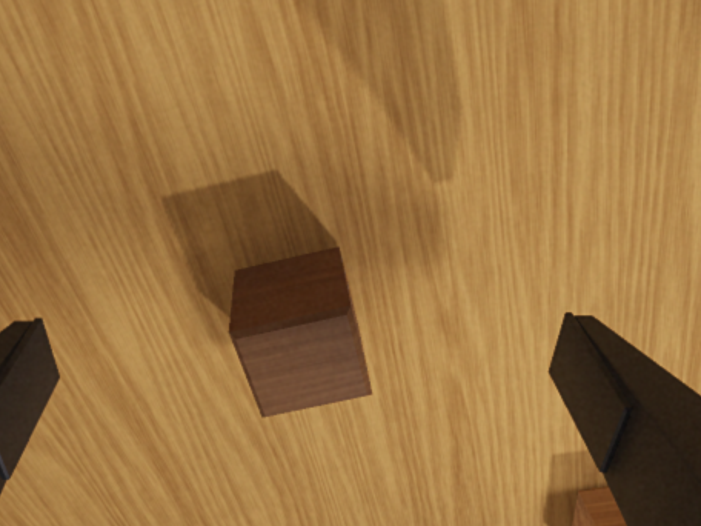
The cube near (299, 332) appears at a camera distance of 129 millimetres.
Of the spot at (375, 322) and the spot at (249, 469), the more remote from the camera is the spot at (249, 469).
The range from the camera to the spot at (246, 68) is 123 millimetres.
